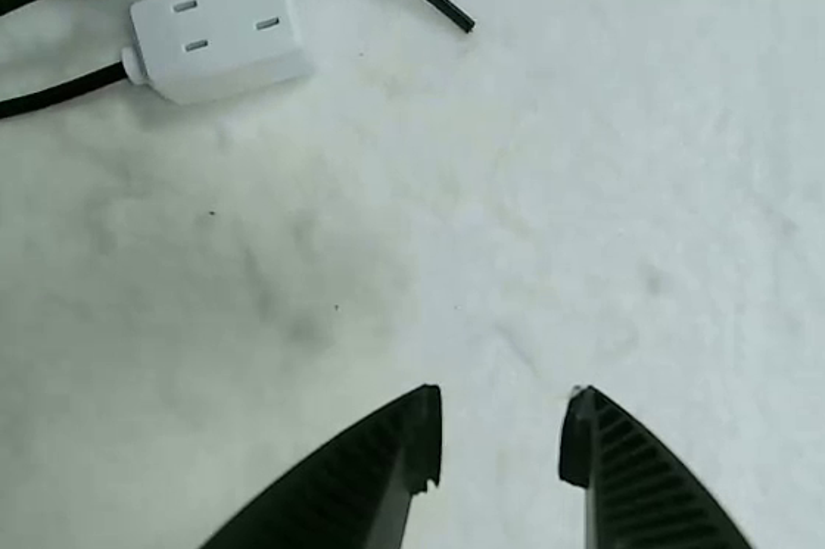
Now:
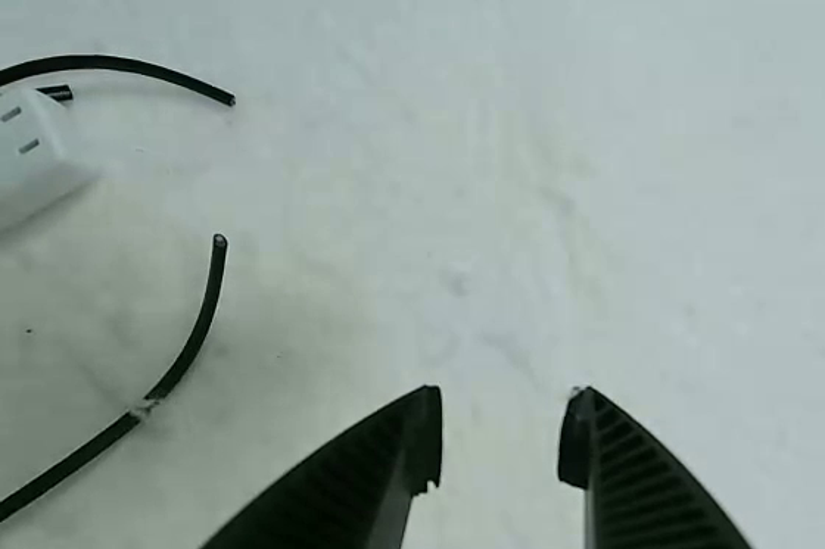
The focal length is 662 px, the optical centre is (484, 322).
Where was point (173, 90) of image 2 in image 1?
[411, 0]
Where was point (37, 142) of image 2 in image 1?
[277, 20]
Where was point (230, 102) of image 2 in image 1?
[469, 29]
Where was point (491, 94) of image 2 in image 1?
[736, 90]
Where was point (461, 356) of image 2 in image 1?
[635, 354]
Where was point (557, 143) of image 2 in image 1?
[791, 159]
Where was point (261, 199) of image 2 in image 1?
[474, 138]
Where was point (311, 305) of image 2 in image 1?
[498, 261]
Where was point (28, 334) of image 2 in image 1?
[210, 214]
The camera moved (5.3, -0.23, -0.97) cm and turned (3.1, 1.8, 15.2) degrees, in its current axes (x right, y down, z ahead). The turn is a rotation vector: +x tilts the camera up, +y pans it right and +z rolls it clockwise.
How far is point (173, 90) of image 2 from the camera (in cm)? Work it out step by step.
In image 1: (411, 0)
Lens distortion: small
Without the rotation = (411, 0) rotated by (-3.1, -1.8, -15.2) degrees = (316, 73)
Disparity in x = 316 - 173 = 143 px
Pixels from centre = 316 - 484 = -168 px
Depth = (focal length * move right - pixels from centre * move ahead) / disparity = (662 * 5.3 - (-168) * (-0.97)) / 143 = (3508.6 - 162.96) / 143 = 3345.64 / 143 = 23.4 cm
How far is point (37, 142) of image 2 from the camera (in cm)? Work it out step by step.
In image 1: (277, 20)
Lens distortion: small
Without the rotation = (277, 20) rotated by (-3.1, -1.8, -15.2) degrees = (192, 125)
Disparity in x = 192 - 37 = 155 px
Pixels from centre = 192 - 484 = -292 px
Depth = (focal length * move right - pixels from centre * move ahead) / disparity = (662 * 5.3 - (-292) * (-0.97)) / 155 = (3508.6 - 283.24) / 155 = 3225.36 / 155 = 20.8 cm
